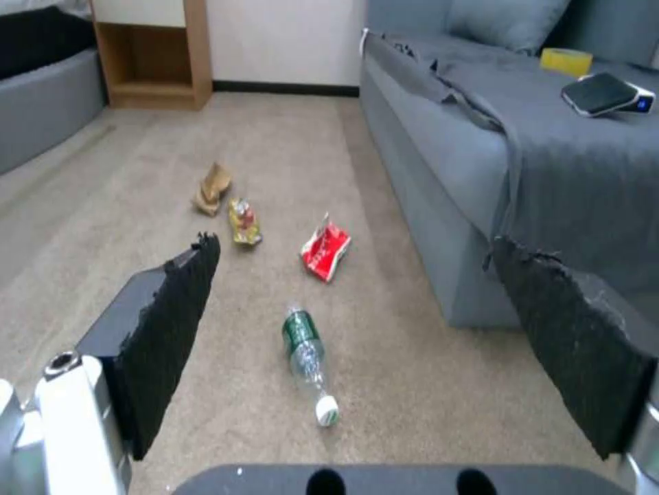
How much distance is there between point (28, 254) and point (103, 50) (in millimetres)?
1017

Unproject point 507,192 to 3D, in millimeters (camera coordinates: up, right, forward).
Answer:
(62, 263, 495)

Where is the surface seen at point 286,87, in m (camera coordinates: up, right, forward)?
(0.685, -0.249, 1.895)

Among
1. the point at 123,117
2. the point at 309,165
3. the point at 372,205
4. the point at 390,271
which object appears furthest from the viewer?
the point at 123,117

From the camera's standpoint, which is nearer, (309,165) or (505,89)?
(505,89)

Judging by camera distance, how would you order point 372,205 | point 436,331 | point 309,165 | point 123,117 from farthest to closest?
point 123,117 → point 309,165 → point 372,205 → point 436,331

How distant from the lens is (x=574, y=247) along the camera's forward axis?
20.49 inches

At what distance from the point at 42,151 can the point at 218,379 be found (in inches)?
42.85

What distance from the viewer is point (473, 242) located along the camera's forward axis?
0.59 metres

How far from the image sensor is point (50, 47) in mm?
1242

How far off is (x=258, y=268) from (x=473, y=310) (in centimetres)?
47.1

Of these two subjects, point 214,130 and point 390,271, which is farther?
point 214,130

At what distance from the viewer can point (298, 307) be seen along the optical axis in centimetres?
69.7

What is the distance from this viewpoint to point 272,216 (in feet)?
3.12

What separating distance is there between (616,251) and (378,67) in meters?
0.90

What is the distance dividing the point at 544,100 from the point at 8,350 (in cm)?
103.1

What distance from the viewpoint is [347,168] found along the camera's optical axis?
1.22 meters

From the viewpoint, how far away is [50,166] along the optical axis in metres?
1.09

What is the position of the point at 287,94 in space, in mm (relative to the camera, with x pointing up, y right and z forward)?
(661, -247, 1910)

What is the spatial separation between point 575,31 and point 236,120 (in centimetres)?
133.4

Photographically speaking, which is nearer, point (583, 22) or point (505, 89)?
point (505, 89)

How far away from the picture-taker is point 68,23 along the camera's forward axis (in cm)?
134.3

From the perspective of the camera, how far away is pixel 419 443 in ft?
1.66
